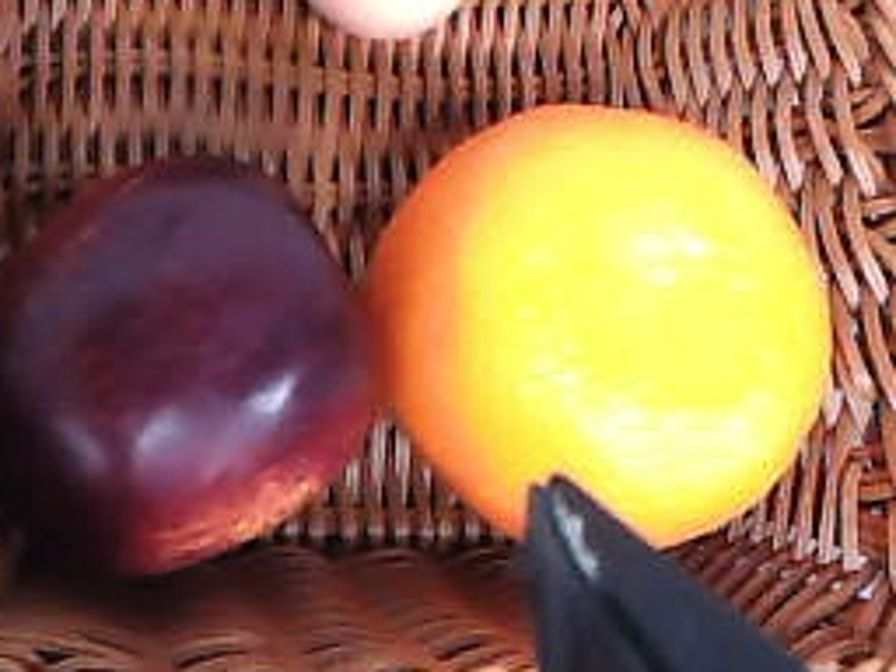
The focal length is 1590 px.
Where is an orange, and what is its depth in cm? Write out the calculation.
Location: (596, 292)
Endpoints: (480, 133), (721, 519)
Apparent span = sqrt((721 - 480)**2 + (519 - 133)**2) = 455 px
Physical span ~ 7.3 cm
Depth = focal length * physical span / apparent span = 1590 * 7.3 / 455 = 25.5 cm
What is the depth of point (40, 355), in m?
0.233
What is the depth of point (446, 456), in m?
0.263
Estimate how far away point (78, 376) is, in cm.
23.0
